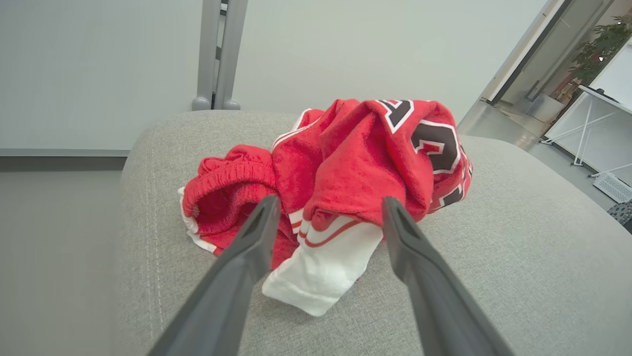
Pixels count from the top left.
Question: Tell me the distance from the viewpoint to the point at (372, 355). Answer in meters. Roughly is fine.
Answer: 0.18 m

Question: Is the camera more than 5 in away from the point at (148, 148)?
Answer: Yes

